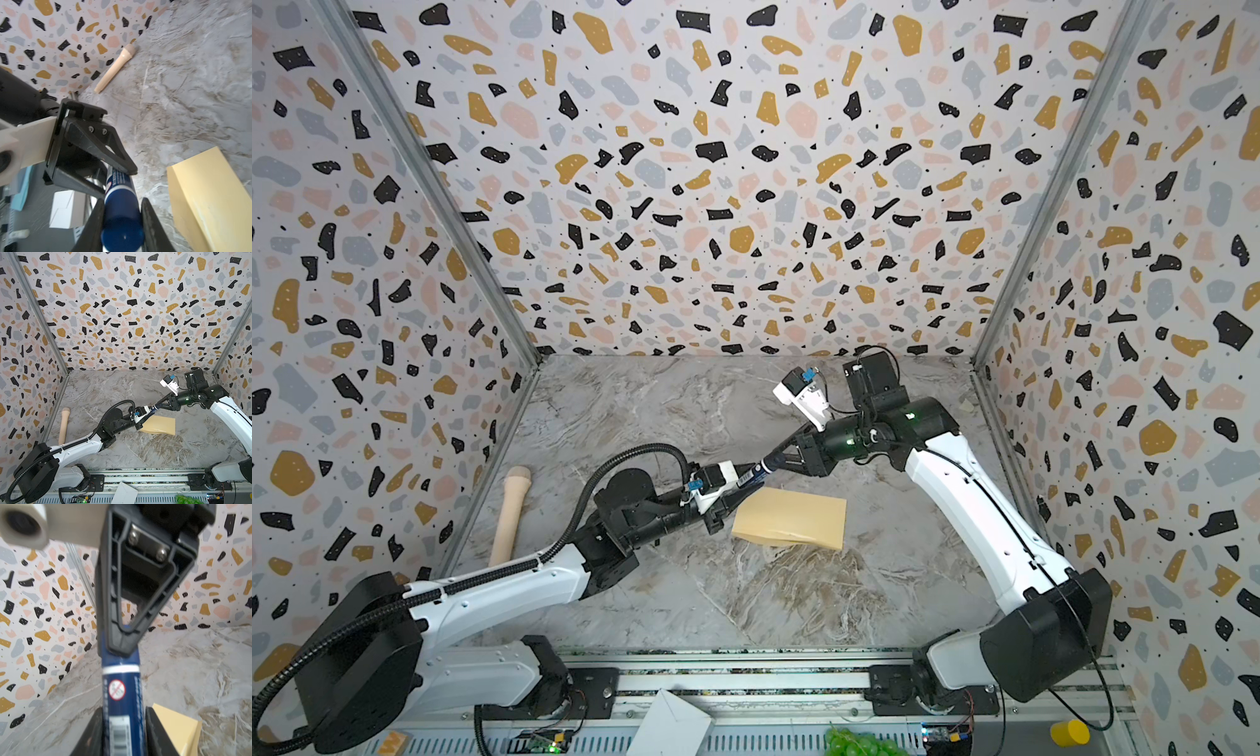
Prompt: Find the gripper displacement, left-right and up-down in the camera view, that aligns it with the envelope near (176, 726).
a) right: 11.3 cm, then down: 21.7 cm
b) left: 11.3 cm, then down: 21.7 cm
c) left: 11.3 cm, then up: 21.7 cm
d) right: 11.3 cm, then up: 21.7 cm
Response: a

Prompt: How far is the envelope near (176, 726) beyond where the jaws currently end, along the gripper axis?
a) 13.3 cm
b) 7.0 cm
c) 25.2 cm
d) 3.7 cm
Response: a

